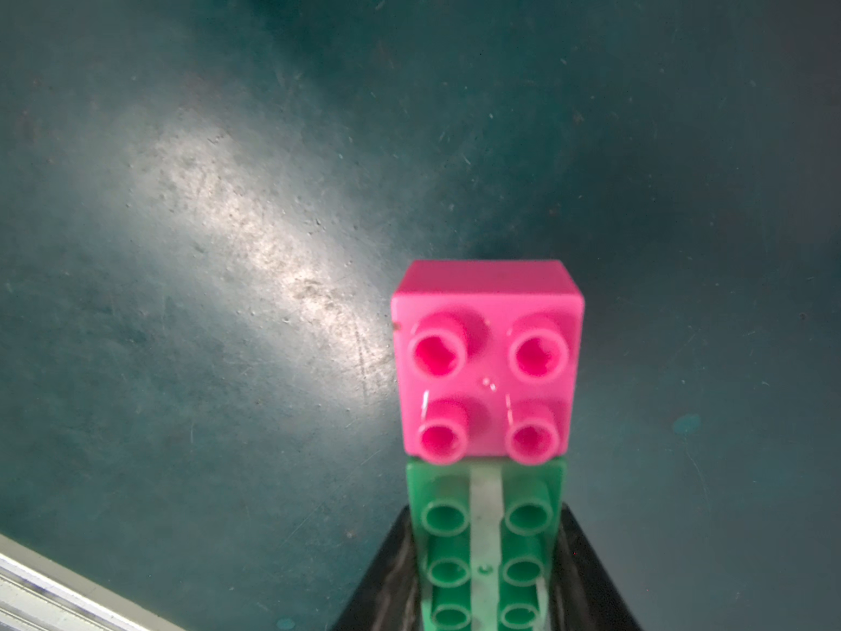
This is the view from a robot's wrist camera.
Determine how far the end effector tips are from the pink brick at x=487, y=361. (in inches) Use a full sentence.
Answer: Distance from the claw tips to the pink brick at x=487, y=361 is estimated at 2.0 inches.
